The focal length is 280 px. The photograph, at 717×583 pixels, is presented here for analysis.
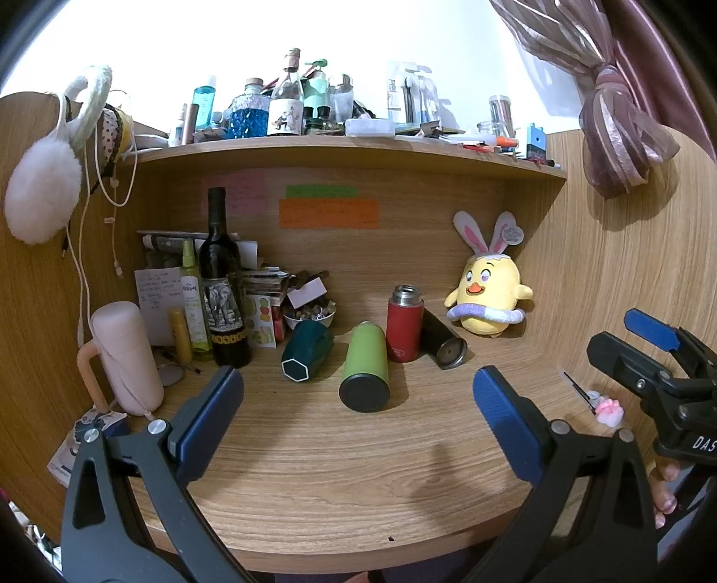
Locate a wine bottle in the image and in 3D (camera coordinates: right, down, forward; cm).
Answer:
(222, 287), at (-20.4, -0.5, 37.8)

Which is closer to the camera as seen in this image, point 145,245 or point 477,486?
point 477,486

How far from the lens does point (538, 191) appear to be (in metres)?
0.460

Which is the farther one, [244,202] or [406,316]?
[244,202]

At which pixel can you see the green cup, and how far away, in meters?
(364, 368), 0.345 meters

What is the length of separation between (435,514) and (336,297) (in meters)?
0.486

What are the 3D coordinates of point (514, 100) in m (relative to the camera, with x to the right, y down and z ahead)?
(0.419, -0.511, 0.518)

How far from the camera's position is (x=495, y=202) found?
1.948ft

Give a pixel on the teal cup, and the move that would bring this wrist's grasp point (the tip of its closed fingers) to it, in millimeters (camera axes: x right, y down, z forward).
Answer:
[307,351], offset (-76, 56, 269)

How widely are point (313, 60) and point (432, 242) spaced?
47.9 centimetres

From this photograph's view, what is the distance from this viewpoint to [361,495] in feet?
0.721

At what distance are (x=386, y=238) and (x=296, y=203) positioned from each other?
0.207 m

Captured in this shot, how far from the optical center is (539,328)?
1.597 ft

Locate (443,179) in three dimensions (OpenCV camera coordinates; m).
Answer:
(0.191, -0.251, 0.563)

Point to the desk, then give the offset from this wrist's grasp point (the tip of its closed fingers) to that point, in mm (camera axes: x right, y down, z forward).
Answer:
[359, 471], offset (1, 161, 121)

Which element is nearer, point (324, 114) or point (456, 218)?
point (324, 114)

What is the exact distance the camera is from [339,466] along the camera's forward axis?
257 mm

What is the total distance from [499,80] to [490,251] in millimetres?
495

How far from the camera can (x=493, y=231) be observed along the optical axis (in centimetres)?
60.8

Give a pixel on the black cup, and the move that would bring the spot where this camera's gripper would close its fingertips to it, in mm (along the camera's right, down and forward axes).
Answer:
[442, 339], offset (139, 45, 306)

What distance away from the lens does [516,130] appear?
45.6 centimetres

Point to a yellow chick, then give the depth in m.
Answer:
(489, 298), 0.508 m

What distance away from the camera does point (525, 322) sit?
1.754 feet
